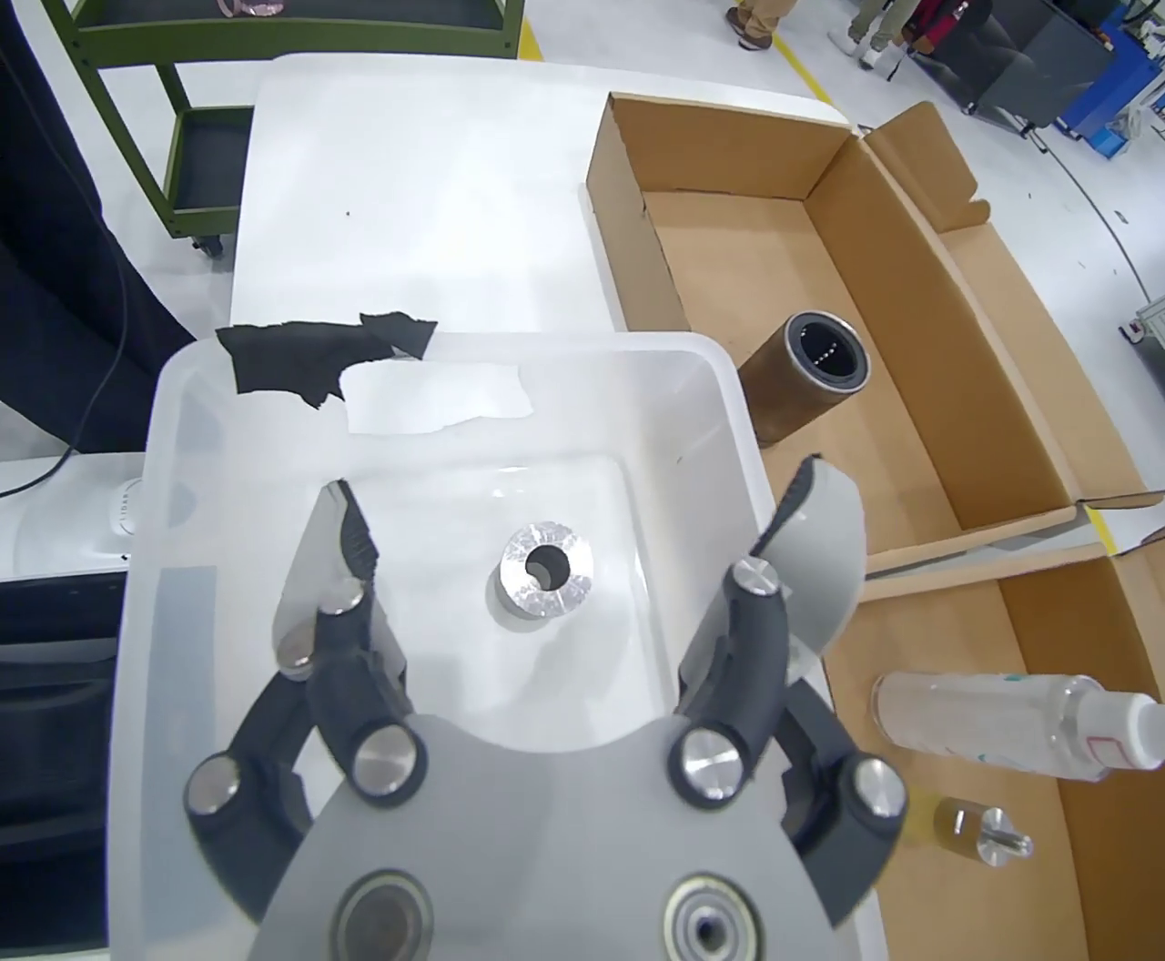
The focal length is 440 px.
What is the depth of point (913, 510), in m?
0.272
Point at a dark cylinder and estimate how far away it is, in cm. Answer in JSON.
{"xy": [804, 372], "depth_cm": 20.6}
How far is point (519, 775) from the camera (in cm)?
5.6
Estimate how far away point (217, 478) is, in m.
0.148
